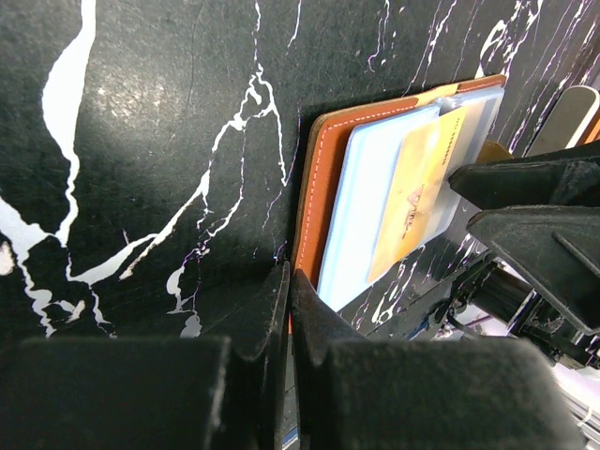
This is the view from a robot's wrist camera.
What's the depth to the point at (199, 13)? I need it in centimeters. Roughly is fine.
Its depth is about 8 cm.

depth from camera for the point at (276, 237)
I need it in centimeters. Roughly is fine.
Maybe 14 cm.

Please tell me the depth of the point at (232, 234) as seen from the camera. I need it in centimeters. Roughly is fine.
Maybe 12 cm.

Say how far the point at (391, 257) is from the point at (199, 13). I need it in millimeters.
153 mm

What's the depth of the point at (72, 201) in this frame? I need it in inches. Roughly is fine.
3 in or so.

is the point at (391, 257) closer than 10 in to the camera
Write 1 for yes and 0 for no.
1

